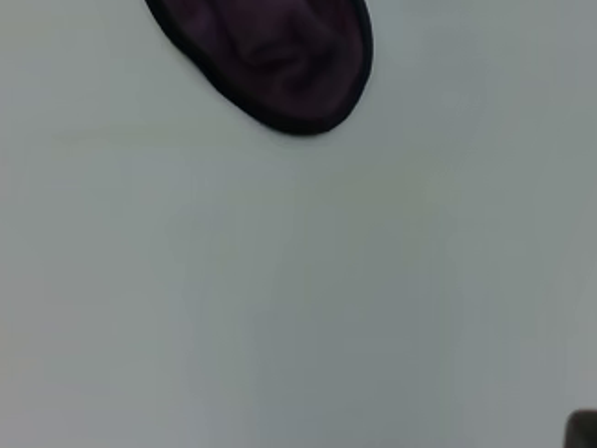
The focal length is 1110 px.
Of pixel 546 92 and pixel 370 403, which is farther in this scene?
pixel 546 92

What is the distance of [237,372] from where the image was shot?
1.665 ft

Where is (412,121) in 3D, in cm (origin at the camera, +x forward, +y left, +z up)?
(58.9, -6.1, 5.4)

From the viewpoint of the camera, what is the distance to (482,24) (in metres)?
0.63

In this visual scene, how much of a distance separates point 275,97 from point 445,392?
17.4 centimetres

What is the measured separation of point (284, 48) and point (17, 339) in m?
0.20

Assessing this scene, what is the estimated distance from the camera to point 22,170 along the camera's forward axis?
54.8cm

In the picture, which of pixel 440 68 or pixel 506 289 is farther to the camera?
pixel 440 68

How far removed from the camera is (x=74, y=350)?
50.5cm

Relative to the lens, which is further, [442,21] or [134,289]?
[442,21]

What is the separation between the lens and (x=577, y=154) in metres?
0.59

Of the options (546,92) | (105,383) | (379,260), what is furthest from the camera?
(546,92)

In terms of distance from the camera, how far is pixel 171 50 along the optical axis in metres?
0.59

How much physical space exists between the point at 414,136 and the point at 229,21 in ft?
0.38

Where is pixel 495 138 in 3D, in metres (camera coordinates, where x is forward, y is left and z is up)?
(0.589, -0.104, 0.046)

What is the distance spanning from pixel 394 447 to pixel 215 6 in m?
0.25

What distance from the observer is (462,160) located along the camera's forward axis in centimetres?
57.9

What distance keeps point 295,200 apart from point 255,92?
64mm

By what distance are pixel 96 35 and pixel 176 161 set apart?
3.60 inches

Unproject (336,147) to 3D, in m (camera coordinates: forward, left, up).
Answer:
(0.575, -0.019, 0.040)

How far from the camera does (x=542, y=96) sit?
606mm

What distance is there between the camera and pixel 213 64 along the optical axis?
0.58 m

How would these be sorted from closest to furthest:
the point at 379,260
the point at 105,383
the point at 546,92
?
the point at 105,383 → the point at 379,260 → the point at 546,92
